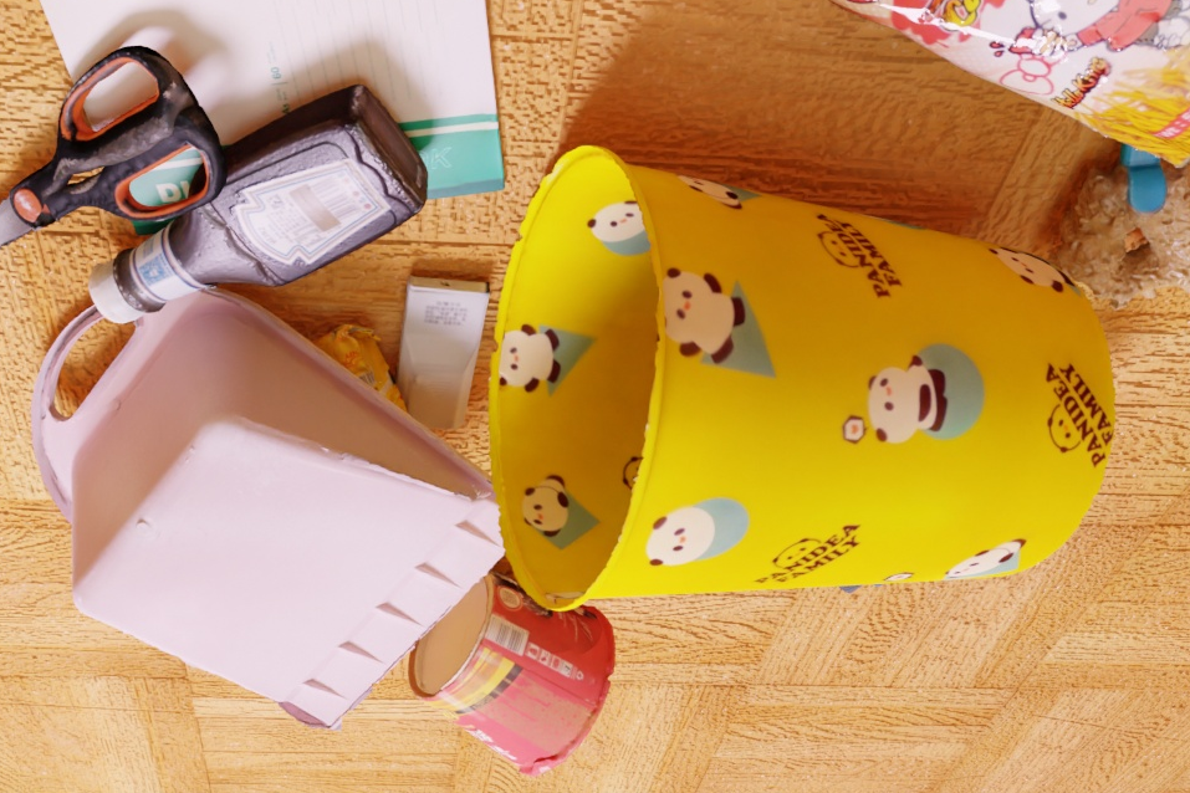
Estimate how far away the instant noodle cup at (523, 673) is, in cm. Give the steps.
Opposite edges: (433, 626), (585, 738)
Real size ≈ 14.4 cm
Size in the image = √((585 − 433)² + (738 − 626)²) = 189 px
Focal length ≈ 1140 px
Depth = focal length × real size / size in the image = 1140 × 14.4 / 189 = 86.9 cm
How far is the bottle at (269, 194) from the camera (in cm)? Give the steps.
Opposite edges: (94, 307), (403, 136)
Real size ≈ 18.7 cm
Size in the image = √((403 − 94)² + (307 − 136)²) = 353 px
Depth = focal length × real size / size in the image = 1140 × 18.7 / 353 = 60.4 cm
